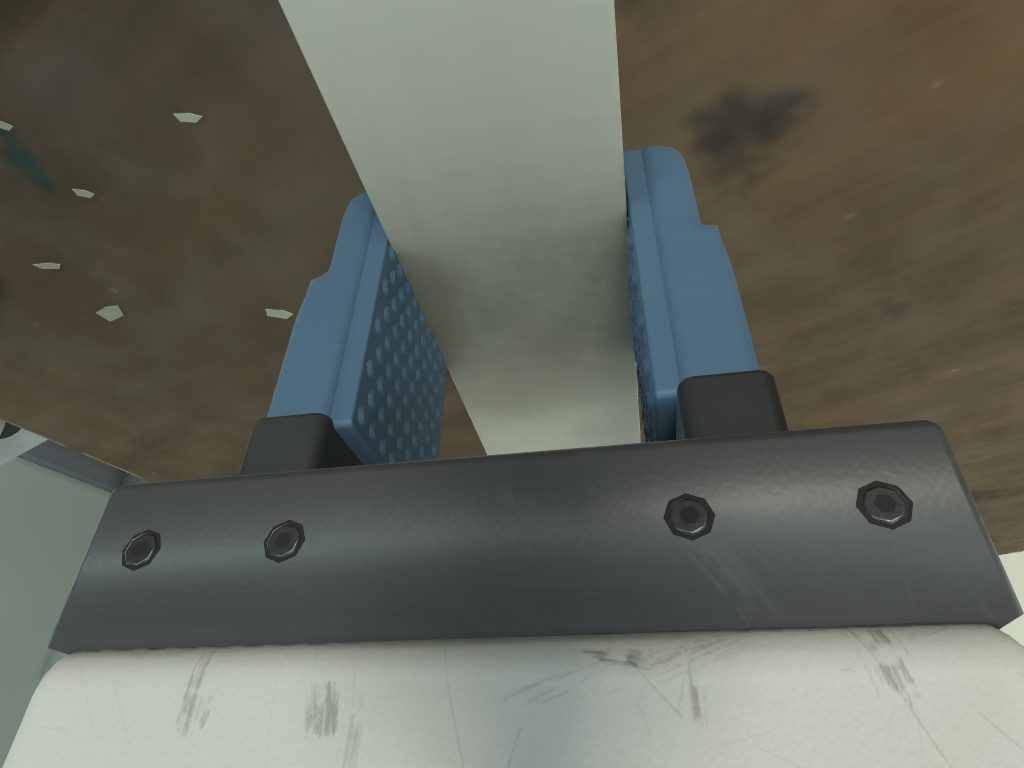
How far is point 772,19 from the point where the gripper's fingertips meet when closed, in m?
0.14

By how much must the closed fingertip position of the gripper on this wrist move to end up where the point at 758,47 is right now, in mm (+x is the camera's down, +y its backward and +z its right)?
(-85, -83, 80)

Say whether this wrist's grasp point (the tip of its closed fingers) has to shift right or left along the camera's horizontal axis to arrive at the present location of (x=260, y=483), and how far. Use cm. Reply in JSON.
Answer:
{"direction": "left", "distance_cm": 3.2}

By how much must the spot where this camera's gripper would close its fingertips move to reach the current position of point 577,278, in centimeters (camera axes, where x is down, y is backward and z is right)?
(0.9, 1.5, 0.9)

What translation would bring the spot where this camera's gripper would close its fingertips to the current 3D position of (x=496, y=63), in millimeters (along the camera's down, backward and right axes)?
(-14, 46, -5)

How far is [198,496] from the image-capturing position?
75 mm

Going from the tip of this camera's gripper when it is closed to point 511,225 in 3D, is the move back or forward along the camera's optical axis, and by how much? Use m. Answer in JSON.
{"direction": "back", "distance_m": 0.024}

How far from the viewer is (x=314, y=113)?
0.770 ft

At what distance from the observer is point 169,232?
0.28 m

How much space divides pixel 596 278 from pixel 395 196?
38 mm

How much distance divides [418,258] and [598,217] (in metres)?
0.03

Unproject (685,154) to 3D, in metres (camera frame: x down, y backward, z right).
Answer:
(-0.089, -0.245, 0.067)

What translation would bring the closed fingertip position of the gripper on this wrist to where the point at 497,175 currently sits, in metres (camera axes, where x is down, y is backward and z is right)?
(-0.004, 0.032, -0.005)

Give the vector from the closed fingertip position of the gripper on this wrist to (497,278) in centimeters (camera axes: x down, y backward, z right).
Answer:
(0.9, 1.4, -0.5)

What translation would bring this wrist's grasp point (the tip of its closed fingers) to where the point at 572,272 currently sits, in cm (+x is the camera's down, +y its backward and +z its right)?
(0.8, 1.6, 0.8)

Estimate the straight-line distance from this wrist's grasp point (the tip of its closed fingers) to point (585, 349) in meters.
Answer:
0.02

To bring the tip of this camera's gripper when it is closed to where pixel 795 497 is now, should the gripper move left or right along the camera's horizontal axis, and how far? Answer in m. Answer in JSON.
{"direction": "right", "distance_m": 0.025}

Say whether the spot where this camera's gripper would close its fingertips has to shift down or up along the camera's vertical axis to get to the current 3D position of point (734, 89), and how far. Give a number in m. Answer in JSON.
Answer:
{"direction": "up", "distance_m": 0.076}

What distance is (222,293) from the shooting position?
0.32m

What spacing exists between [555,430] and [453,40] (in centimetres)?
9.5
